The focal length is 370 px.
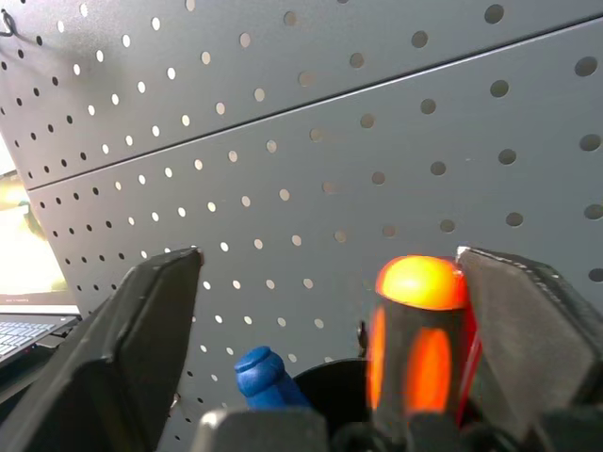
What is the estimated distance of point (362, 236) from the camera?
0.173 meters

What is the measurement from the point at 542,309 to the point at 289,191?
0.129m

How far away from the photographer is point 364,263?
177 mm

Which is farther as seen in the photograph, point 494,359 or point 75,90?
point 75,90

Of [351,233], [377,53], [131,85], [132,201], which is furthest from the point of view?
[132,201]

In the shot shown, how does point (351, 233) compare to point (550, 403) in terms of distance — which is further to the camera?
point (351, 233)

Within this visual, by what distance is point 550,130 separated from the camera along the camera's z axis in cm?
12.5

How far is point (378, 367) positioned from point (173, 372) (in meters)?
0.064

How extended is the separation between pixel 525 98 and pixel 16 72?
1.010 feet

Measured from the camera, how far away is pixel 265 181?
0.615ft

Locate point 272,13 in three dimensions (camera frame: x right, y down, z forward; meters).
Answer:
(-0.012, -0.092, 0.157)

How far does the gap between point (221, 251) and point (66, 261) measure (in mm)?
173

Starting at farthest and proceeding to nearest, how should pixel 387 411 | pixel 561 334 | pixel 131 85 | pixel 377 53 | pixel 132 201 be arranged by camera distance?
pixel 132 201, pixel 131 85, pixel 377 53, pixel 387 411, pixel 561 334

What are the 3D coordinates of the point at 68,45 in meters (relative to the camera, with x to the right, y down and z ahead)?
(-0.140, -0.111, 0.222)

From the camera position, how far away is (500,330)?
0.270ft

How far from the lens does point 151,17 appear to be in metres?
0.186

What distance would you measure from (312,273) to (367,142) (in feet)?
0.240

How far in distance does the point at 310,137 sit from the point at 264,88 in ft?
0.103

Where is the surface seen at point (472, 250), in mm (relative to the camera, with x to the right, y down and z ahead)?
(45, 6, 99)

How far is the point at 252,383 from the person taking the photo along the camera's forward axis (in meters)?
0.140

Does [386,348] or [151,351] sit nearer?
[151,351]

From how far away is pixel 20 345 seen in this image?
0.489m

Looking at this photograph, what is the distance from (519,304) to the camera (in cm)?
7.6
